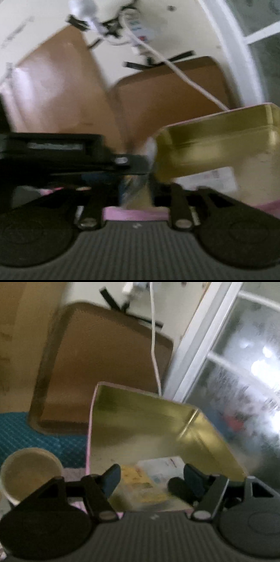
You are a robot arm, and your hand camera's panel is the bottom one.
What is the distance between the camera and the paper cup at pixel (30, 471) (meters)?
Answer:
0.148
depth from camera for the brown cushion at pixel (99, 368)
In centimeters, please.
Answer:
36.6
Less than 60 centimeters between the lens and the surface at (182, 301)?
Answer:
yep
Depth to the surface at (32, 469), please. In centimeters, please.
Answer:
15.2
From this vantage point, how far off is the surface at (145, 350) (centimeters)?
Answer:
39.6
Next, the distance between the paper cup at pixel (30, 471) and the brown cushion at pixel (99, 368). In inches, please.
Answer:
11.4
